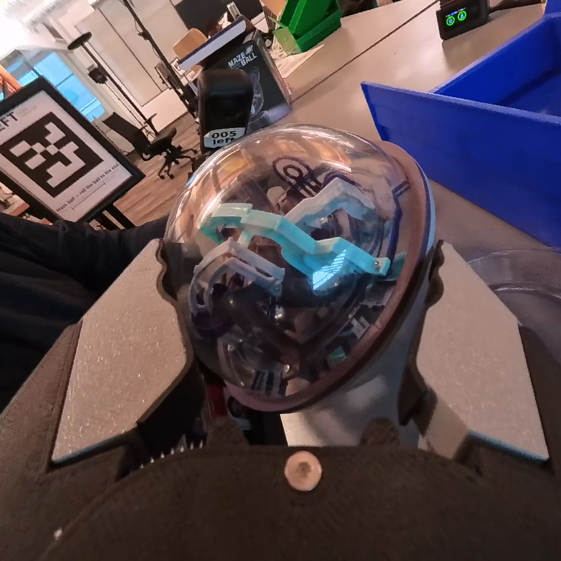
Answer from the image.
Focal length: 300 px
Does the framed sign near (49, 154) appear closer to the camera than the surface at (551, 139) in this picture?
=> no
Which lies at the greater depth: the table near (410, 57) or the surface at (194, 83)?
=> the surface at (194, 83)
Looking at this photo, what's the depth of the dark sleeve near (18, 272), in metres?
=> 0.359 m
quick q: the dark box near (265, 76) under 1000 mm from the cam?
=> yes
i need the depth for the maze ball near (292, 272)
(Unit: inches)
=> 4.9 in
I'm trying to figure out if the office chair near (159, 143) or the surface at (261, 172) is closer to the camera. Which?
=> the surface at (261, 172)
